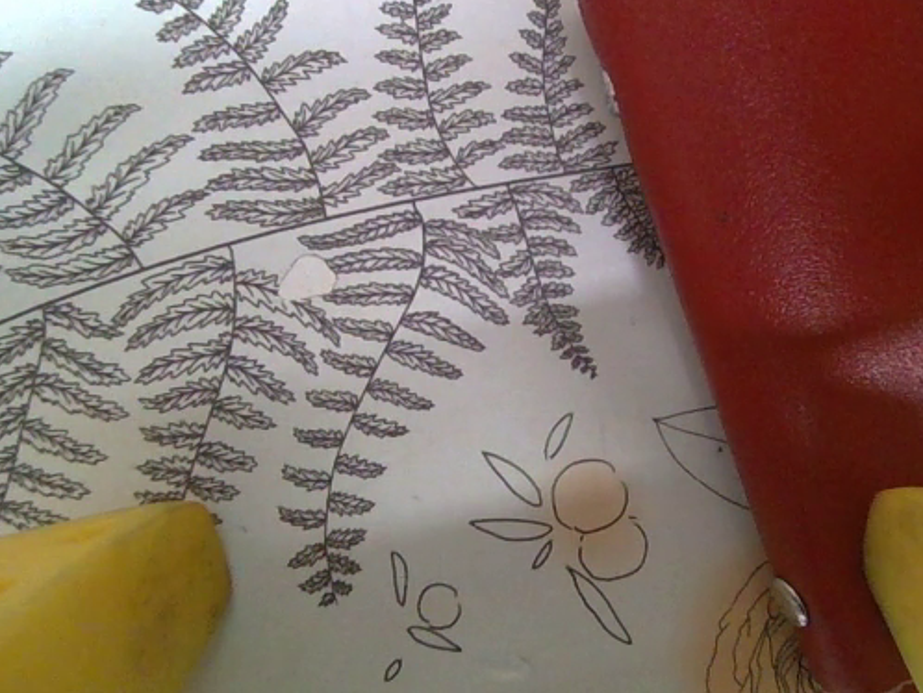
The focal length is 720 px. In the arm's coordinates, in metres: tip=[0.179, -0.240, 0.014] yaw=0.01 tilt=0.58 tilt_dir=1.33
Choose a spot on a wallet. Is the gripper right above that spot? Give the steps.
Wallet: at (844, 43)
Spot straight below the gripper: (555, 508)
Error right in the picture ≈ 0.034 m
Error up in the picture ≈ 0.059 m
Picture right, in the arm's axes = (cos(yaw), sin(yaw)) = (cos(0.01), sin(0.01)) = (1.000, 0.010)
Picture up, in the arm's axes = (-sin(yaw), cos(yaw)) = (-0.010, 1.000)
Move = error right · picture right + error up · picture up = 0.034 · (1.000, 0.010) + 0.059 · (-0.010, 1.000) = (0.033, 0.059) m
New position = tip + move = (0.179, -0.240) + (0.033, 0.059) = (0.212, -0.181) m
Distance to move = √(0.033² + 0.059²) = 0.068 m
Lined up (within 0.02 m)? 0.068 ≥ 0.02, so no
